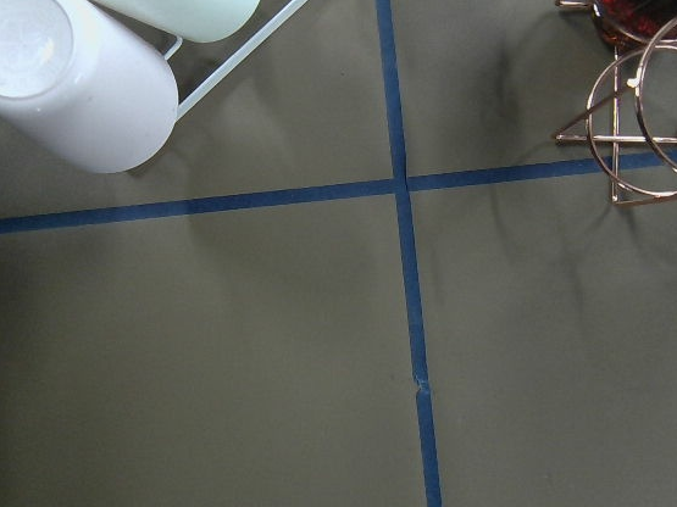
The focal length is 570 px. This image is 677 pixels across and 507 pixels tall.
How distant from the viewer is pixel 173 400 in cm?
38.6

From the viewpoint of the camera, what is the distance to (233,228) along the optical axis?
38.4cm

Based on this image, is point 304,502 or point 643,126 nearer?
point 643,126

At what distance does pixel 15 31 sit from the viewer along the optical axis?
0.720ft

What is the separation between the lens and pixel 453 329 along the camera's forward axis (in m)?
0.38

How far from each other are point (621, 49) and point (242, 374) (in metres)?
0.33

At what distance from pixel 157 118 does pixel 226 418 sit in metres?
0.21

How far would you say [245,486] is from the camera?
0.38 m

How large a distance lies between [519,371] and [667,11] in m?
0.23

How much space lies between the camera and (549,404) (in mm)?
377

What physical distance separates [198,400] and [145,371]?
0.04 m

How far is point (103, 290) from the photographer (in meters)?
0.39

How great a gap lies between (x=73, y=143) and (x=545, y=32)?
11.84 inches

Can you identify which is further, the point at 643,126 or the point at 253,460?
the point at 253,460

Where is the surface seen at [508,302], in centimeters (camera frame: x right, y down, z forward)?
(11.3, 3.3, 37.8)

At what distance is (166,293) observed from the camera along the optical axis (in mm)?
385

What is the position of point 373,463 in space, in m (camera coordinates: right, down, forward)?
(0.024, 0.141, 0.382)

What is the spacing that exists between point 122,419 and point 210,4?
0.27 meters

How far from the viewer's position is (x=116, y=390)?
15.23 inches

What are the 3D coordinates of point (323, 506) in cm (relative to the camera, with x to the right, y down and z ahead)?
(-1.0, 17.0, 38.3)
